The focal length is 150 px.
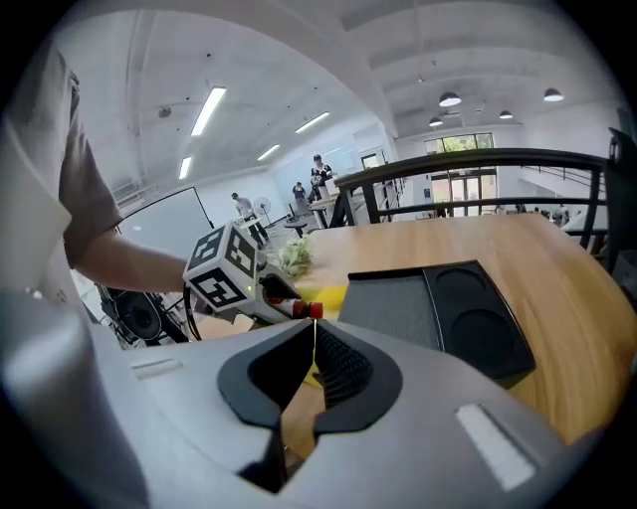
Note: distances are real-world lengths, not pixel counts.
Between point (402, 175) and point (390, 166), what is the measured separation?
0.072m

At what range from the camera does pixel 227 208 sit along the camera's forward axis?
5376 mm

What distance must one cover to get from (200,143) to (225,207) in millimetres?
2540

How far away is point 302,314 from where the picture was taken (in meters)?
0.259

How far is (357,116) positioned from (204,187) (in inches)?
235.84

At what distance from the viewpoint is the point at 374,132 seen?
4016 millimetres

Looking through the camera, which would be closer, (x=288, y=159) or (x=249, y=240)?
(x=249, y=240)

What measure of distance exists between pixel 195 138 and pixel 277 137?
3178 millimetres

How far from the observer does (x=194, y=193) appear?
178.2 cm

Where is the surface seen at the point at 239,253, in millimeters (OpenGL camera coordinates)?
(-96, -4, -172)

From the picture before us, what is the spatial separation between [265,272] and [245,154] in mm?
7424

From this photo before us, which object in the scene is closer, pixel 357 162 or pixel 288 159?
pixel 357 162

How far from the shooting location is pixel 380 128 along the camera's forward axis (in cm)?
377.4

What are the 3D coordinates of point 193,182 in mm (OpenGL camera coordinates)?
(-4605, 2492, -4363)

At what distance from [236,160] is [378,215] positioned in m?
6.915

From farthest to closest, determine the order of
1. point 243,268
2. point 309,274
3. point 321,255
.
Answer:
1. point 321,255
2. point 309,274
3. point 243,268

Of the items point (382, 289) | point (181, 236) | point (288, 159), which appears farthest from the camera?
point (288, 159)

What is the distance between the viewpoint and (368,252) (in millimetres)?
515

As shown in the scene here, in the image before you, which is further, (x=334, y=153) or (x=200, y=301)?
(x=334, y=153)

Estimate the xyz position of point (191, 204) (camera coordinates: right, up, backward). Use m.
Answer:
(-1.838, 0.659, -1.764)

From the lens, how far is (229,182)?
5.396 metres

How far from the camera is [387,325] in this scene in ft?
0.617

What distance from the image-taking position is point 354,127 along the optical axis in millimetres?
4082
